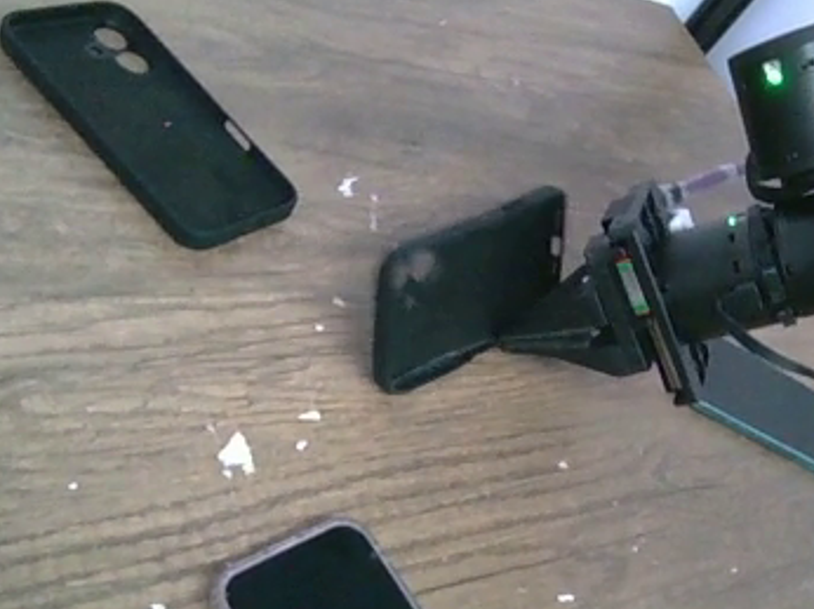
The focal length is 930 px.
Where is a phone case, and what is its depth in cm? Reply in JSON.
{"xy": [90, 55], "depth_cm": 46.1}
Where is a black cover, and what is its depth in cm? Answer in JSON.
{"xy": [457, 285], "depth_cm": 46.2}
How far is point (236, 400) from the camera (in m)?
0.402
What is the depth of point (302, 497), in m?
0.394
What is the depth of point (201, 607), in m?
0.345
